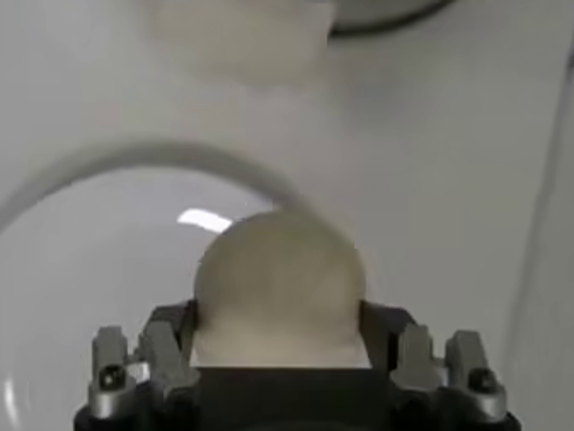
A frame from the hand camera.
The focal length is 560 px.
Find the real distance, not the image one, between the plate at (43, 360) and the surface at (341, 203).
10.5 inches.
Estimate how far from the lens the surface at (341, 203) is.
18.9 inches.
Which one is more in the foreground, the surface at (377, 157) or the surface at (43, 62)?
The surface at (43, 62).
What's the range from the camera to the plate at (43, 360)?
16.2 inches.
